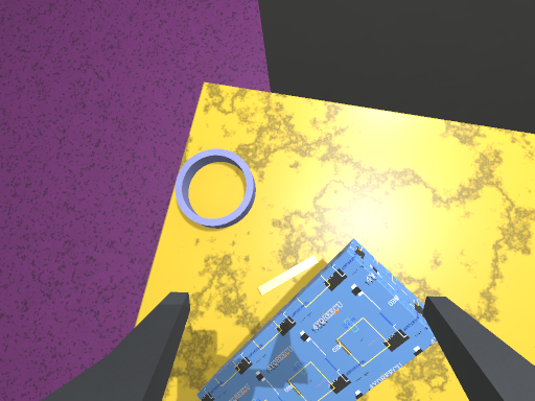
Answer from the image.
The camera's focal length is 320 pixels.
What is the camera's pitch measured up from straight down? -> approx. 13 deg
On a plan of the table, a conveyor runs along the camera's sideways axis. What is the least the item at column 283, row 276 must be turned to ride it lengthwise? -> approx. 29 deg
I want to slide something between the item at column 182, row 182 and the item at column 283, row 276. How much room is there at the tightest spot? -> approx. 8 cm
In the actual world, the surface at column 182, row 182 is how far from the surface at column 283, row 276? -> approx. 16 cm
